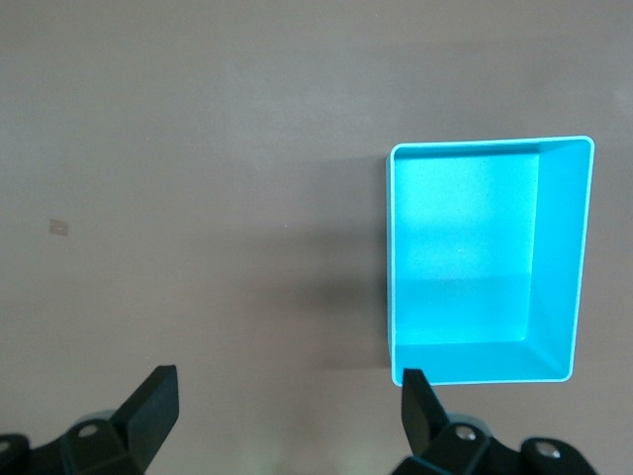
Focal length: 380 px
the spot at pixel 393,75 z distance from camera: 53.2 cm.
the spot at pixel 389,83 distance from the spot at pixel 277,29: 17.2 cm.
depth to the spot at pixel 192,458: 65.9 cm.
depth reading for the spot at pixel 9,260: 59.8 cm.
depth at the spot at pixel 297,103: 54.2 cm.
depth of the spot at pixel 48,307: 61.1 cm.
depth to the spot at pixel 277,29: 52.4 cm.
